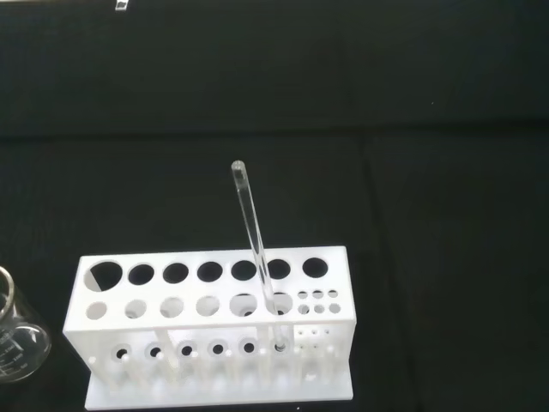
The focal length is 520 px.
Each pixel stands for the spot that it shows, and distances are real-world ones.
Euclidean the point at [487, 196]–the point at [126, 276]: 16 inches
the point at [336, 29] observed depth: 32 inches
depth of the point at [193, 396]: 18 inches
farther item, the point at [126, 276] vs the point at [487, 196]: the point at [487, 196]
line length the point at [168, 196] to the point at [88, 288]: 8 inches
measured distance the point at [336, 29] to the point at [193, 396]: 23 inches
